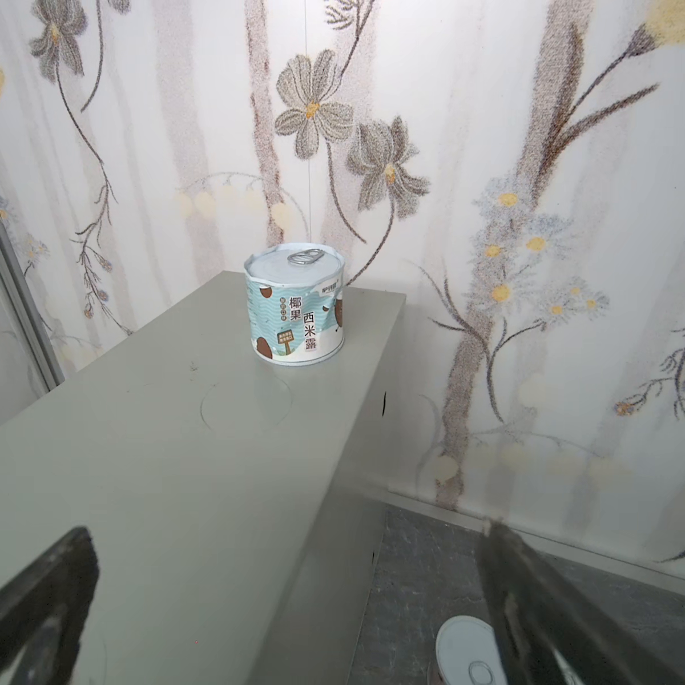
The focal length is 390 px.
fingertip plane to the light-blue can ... 19.7 cm
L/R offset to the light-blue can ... right by 0.8 cm
